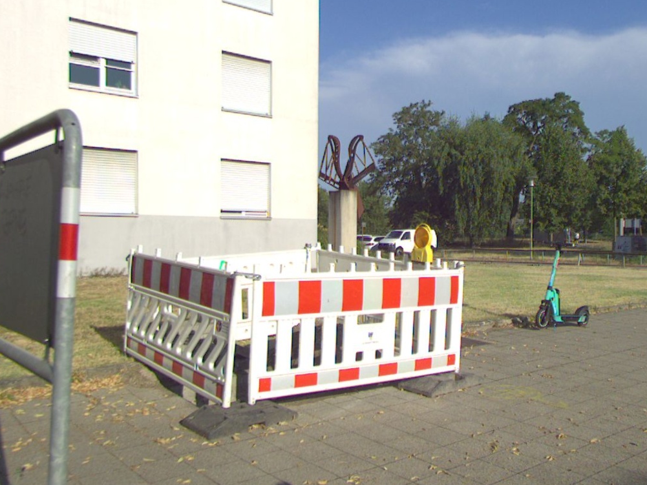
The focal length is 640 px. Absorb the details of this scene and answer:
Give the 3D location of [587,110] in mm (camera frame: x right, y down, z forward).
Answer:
(24357, -11768, 58007)

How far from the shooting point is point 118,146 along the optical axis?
1514 centimetres

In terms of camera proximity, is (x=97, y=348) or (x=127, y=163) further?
(x=127, y=163)

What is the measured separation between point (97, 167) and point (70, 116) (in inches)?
46.9

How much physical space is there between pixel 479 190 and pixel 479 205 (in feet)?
3.46

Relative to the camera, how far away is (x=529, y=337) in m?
8.27

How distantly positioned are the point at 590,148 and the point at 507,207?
16.1 m

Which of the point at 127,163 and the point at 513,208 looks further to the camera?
the point at 513,208

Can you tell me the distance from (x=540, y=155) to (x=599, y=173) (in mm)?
11557

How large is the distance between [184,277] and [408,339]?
282cm

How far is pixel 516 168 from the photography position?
50.2 metres

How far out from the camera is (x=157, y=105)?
15.6 m

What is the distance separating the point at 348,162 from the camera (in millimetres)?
22226

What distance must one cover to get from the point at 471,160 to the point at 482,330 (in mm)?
42981

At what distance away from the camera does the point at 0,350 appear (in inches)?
257

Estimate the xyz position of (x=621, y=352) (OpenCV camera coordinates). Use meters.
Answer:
(3.53, 1.25, 7.42)

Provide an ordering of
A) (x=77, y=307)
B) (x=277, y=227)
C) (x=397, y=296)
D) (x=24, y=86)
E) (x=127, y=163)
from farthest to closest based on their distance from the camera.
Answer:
(x=277, y=227) > (x=127, y=163) > (x=24, y=86) > (x=77, y=307) > (x=397, y=296)

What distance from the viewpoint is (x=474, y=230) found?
170 feet

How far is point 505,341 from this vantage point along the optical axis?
8030 mm

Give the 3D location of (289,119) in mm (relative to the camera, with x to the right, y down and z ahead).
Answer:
(-907, -3312, 17956)

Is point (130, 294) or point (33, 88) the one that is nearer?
point (130, 294)

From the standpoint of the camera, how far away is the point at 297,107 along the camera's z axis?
18.1 m

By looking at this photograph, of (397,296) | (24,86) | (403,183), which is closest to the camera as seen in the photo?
(397,296)
